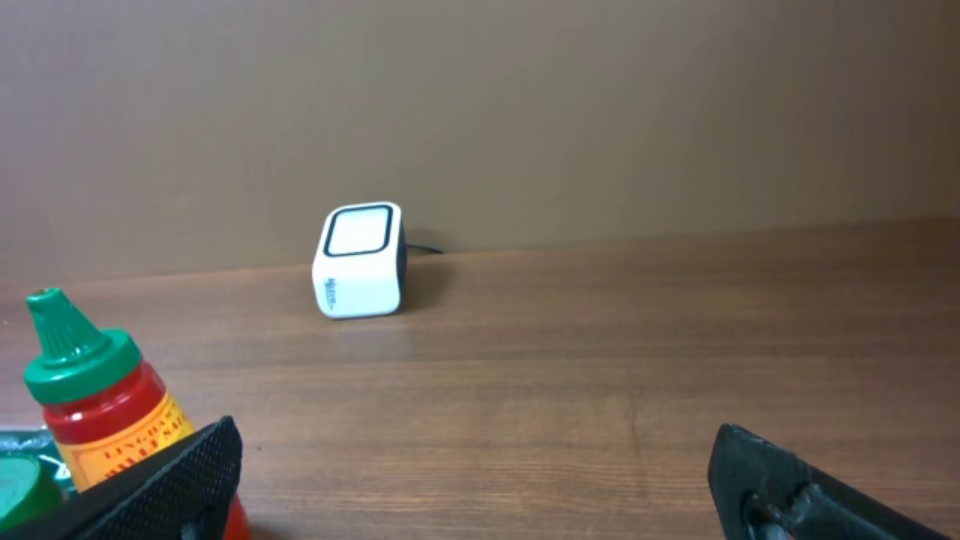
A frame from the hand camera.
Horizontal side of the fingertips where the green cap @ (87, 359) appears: left
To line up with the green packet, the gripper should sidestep left.
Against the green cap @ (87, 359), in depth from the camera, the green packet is farther.
